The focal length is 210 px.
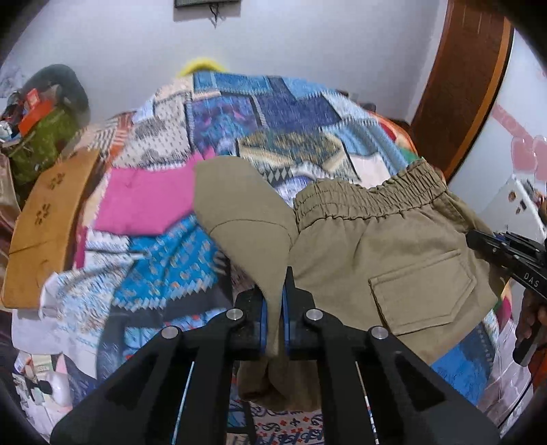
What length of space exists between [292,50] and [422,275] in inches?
61.88

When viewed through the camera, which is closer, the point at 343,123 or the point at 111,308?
the point at 111,308

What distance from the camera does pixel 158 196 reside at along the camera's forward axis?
0.342 metres

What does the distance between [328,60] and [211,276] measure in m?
1.699

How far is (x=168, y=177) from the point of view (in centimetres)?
38.2

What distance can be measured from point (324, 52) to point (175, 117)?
4.400 feet

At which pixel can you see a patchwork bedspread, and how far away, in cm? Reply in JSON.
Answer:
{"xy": [260, 113], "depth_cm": 52.9}

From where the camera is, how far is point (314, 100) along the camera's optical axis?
1.775 ft

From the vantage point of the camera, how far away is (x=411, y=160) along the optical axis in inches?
16.85

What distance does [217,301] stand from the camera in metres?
0.186

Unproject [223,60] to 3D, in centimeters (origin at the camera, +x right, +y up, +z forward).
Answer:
(-33.1, 104.7, 104.7)

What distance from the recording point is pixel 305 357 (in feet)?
0.207

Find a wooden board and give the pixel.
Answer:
[44, 223]

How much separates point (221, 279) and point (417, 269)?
0.592 ft

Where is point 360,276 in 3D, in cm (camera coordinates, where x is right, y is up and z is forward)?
(6.1, -3.9, 13.6)

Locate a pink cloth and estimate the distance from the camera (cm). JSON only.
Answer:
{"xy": [147, 202], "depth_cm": 33.0}

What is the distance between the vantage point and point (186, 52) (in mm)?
913

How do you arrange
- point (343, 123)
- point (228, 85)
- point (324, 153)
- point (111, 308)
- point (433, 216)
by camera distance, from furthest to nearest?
1. point (228, 85)
2. point (343, 123)
3. point (324, 153)
4. point (111, 308)
5. point (433, 216)

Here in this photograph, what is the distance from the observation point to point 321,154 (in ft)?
1.199

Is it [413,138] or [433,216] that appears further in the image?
[413,138]
